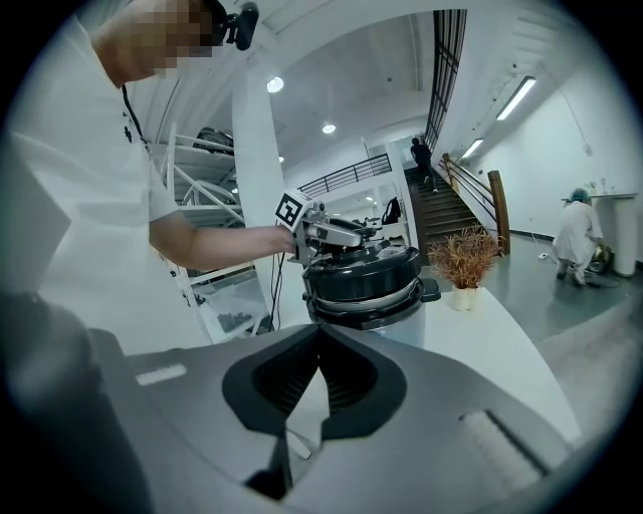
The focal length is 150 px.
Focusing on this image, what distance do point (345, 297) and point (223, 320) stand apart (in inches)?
41.52

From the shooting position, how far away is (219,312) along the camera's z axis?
864 millimetres

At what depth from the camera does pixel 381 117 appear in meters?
4.607

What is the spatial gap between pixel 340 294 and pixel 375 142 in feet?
26.227

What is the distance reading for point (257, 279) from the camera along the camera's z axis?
3.615 feet

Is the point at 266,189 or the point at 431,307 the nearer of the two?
the point at 431,307

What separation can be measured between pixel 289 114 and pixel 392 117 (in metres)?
3.993

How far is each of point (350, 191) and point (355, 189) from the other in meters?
0.242

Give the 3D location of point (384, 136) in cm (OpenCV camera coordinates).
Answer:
(281.4, -534.5, 570.1)

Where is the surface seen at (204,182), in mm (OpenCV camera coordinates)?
(-853, -505, 873)

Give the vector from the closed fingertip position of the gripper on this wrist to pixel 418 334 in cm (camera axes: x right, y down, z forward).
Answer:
(17.3, 9.1, 11.4)

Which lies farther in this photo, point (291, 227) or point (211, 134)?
point (211, 134)

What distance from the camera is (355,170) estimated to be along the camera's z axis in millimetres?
6289

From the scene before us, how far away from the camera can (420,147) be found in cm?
474.6

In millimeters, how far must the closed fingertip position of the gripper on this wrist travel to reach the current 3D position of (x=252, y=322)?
1119

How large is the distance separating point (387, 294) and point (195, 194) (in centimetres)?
123.7

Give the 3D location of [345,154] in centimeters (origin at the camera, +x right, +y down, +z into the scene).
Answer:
(101.6, -451.8, 624.7)

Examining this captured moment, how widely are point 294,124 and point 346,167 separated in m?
2.848

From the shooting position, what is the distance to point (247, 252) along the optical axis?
12.93 inches

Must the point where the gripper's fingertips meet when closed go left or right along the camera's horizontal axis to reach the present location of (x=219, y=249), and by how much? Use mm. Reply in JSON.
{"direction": "left", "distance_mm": 226}

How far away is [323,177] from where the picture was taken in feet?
22.180

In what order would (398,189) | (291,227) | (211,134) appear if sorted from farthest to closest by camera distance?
(398,189), (211,134), (291,227)

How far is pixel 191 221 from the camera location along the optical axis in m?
0.929

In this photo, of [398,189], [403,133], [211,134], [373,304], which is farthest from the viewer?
[403,133]

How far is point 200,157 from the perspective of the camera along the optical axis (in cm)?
80.3

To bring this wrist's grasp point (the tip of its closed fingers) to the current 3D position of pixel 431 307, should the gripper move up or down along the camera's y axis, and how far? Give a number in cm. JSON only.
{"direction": "down", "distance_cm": 14.7}

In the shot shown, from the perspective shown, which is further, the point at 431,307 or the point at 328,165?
the point at 328,165
